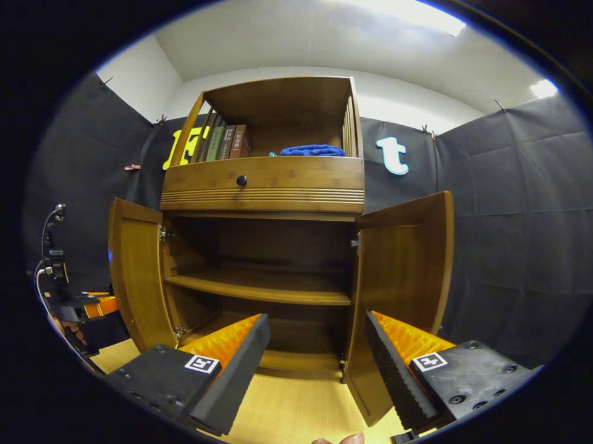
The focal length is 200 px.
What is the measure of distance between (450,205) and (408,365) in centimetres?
16.4

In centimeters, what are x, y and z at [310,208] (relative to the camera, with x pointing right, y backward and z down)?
(3.0, -43.3, -3.5)

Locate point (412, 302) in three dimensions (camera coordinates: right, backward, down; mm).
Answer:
(137, -190, 110)

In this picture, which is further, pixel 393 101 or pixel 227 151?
pixel 393 101

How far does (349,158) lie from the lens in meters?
0.447

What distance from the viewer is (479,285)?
0.598m

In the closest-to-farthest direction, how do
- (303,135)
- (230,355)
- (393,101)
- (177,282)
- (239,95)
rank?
(230,355), (177,282), (239,95), (303,135), (393,101)

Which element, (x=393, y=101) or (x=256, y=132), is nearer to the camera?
(x=256, y=132)

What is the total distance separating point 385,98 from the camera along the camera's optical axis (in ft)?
3.789

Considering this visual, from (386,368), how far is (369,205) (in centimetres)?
100.4

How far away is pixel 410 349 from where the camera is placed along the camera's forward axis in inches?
2.80

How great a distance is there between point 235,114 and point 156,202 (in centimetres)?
66.4

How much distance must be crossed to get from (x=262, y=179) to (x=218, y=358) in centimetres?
43.1

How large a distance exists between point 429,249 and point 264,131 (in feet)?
3.165

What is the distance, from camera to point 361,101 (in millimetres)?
1148

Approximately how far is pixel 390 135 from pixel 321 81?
2.422 feet

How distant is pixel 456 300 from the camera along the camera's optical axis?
72.2cm

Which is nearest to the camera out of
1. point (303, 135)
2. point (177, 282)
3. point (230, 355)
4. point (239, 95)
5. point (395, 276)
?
point (230, 355)

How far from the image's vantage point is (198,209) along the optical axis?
18.27 inches

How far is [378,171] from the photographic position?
40.00 inches

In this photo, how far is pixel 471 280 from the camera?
2.164ft

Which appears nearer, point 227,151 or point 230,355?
point 230,355

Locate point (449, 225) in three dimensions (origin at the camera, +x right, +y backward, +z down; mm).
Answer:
(144, -147, 3)
